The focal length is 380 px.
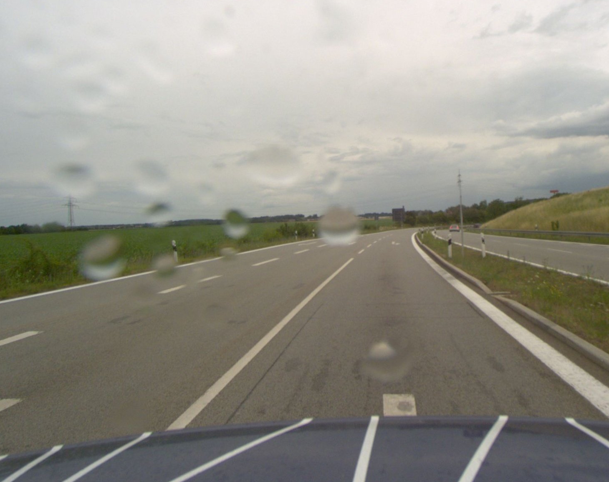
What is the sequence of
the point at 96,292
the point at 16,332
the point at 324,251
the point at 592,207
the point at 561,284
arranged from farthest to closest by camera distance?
the point at 592,207, the point at 324,251, the point at 96,292, the point at 561,284, the point at 16,332

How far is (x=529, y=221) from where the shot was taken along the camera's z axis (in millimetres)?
45407

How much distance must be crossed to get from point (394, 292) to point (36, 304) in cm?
841

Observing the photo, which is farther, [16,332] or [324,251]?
[324,251]

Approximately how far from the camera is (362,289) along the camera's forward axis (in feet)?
31.1

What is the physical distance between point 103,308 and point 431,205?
41.8 ft

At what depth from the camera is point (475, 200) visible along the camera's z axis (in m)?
15.6

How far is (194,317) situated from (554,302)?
6.71m

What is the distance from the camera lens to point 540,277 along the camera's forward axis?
9251mm

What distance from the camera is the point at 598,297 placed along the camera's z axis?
21.9 feet

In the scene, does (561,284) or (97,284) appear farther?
(97,284)

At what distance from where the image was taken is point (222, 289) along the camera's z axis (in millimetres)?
10348

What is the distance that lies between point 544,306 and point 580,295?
53.8 inches

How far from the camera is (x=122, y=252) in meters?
41.6

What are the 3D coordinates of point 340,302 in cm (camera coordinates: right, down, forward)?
(85, 131, 816)

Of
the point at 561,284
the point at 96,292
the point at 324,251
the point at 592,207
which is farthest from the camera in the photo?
the point at 592,207

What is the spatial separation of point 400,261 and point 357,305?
896cm

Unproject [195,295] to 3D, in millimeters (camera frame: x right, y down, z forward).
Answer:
(-2490, 1280, 9872)

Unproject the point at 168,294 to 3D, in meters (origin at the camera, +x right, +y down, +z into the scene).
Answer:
(-3.15, 1.28, 10.12)

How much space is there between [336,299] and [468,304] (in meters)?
2.90

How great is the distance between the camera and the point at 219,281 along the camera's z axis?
12.0 meters

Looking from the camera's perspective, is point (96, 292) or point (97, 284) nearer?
point (96, 292)

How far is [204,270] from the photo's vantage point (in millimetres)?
15128
